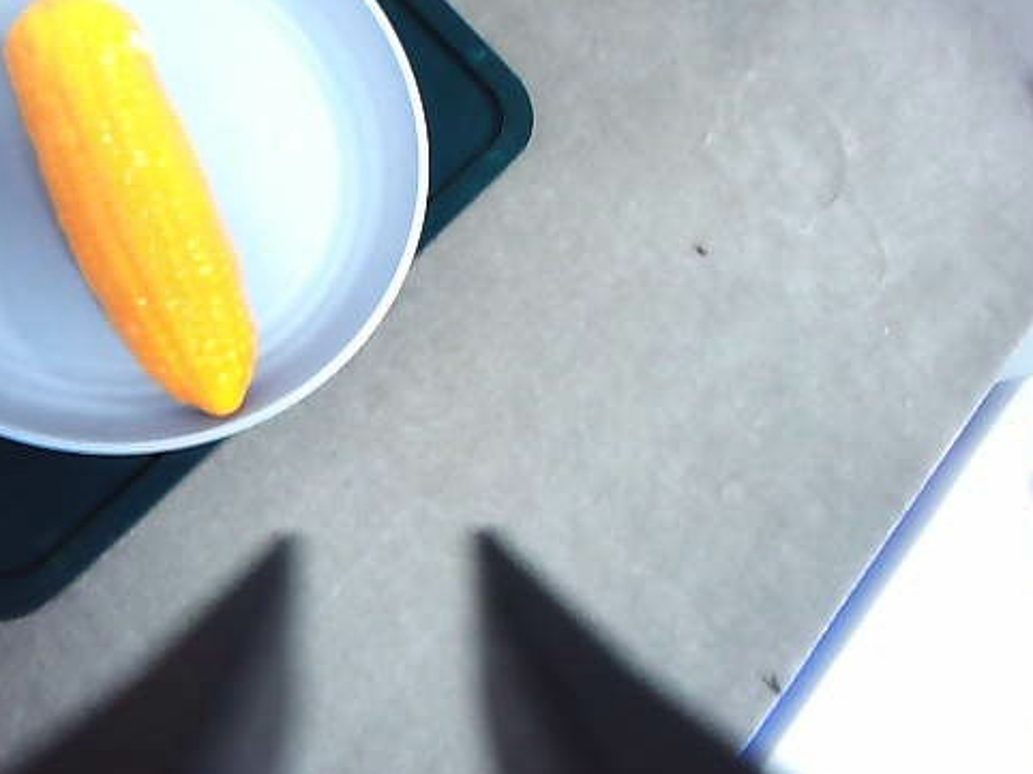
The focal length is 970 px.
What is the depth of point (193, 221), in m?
0.294
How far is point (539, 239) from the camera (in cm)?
37.3
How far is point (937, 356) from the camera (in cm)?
40.2
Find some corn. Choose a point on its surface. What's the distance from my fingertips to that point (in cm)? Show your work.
Where the fingertips would meet: pixel (394, 556), depth ≈ 12.3 cm
Corn: pixel (136, 204), depth ≈ 28.8 cm
Ahead = object depth − fingertip depth = 28.8 − 12.3 = 16.5 cm
Right of the fingertips ≈ -7.5 cm
Down from the fingertips ≈ -6.5 cm
Total distance = √(ahead² + right² + down²) = √(16.5² + (-7.5)² + (-6.5)²) = 19.3 cm
